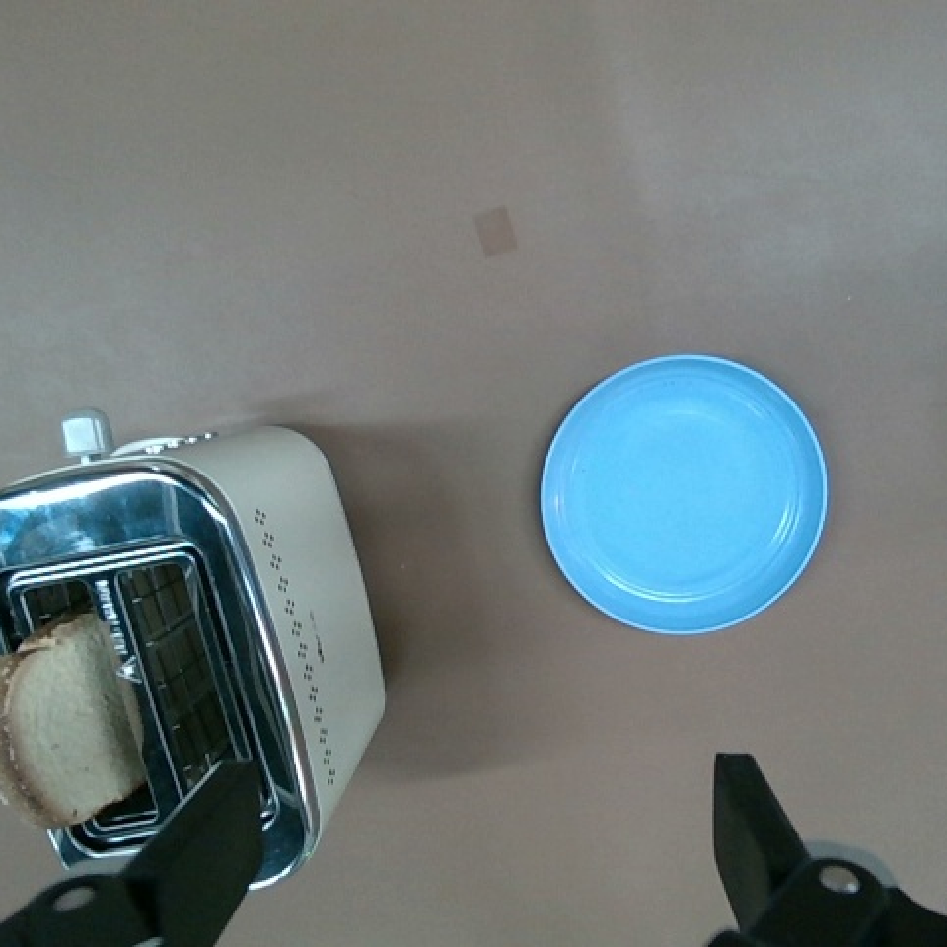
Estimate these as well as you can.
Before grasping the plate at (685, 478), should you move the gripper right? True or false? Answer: True
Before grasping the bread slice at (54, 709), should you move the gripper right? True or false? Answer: False
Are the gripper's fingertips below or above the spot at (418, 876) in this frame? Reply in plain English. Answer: The gripper's fingertips appear above the spot at (418, 876) in the frame.
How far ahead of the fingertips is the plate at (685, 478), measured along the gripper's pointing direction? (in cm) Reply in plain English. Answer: In the gripper's forward direction, the gap from the tips to the plate at (685, 478) measures 38.3 centimetres.
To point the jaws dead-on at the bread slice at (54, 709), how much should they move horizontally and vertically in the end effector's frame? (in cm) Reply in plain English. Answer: The alignment correction needed for the bread slice at (54, 709) in the gripper's own frame is 23.2 centimetres left and 6.9 centimetres down.
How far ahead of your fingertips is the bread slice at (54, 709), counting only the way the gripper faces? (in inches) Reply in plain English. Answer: The gripper's remaining advance to be level with the bread slice at (54, 709) is 8.1 inches.
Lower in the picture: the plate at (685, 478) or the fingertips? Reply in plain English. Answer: In the picture, the fingertips appear lower than the plate at (685, 478).
